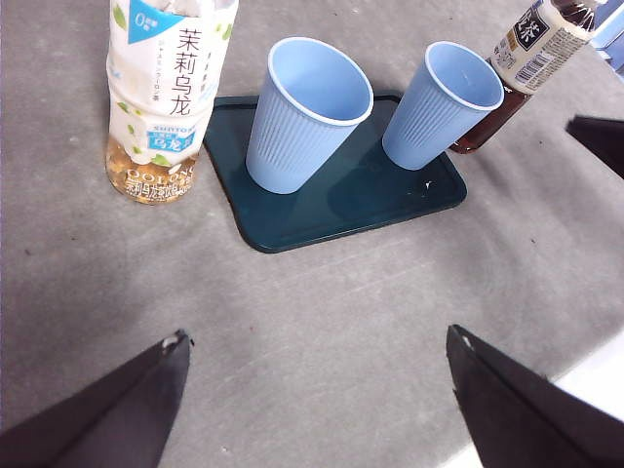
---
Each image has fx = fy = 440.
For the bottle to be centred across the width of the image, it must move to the left.
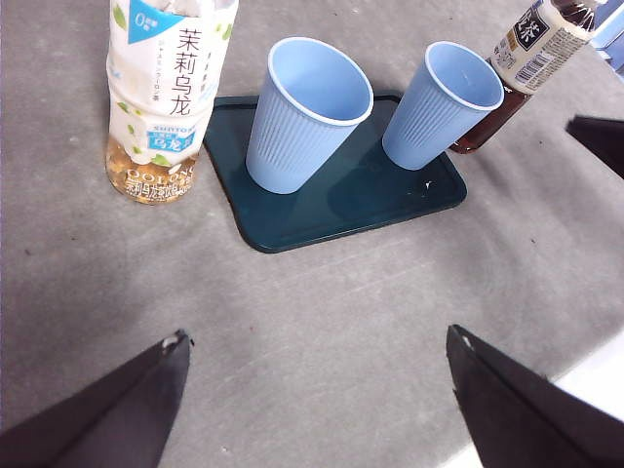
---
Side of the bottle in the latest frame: right.
